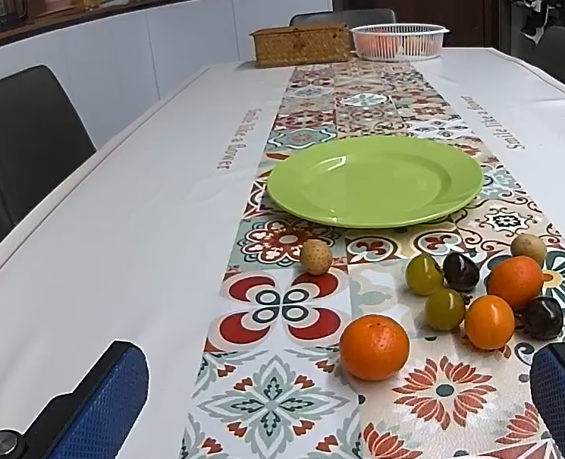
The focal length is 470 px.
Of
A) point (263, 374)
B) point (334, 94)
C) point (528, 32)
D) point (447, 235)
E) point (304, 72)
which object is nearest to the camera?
point (263, 374)

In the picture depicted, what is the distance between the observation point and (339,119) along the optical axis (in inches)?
27.77

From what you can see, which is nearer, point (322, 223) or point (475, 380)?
point (475, 380)

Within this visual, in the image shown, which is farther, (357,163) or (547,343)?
(357,163)

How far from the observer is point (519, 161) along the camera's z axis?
499mm

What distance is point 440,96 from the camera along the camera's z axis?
774 mm

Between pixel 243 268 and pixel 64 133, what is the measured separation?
1.025 m

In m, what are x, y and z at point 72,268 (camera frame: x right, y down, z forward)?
(-0.204, 0.038, 0.418)

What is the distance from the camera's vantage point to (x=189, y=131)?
74.9 cm

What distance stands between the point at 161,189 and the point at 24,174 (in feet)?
2.236

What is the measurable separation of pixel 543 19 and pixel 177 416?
2364mm

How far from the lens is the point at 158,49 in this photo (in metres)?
2.091

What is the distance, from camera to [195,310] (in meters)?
0.341

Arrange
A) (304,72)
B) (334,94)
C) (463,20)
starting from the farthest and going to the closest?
1. (463,20)
2. (304,72)
3. (334,94)

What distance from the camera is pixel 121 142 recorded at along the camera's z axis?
0.755 meters

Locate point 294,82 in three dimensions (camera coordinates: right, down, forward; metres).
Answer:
(0.022, -0.321, 0.987)

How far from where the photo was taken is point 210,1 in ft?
6.482

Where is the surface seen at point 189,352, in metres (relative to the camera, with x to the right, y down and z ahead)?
(-0.063, 0.082, 0.302)

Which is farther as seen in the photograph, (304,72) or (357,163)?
(304,72)

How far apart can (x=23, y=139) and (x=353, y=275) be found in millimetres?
1020

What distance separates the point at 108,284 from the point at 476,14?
8.505 ft

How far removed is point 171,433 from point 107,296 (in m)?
0.163

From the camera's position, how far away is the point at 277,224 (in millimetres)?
440
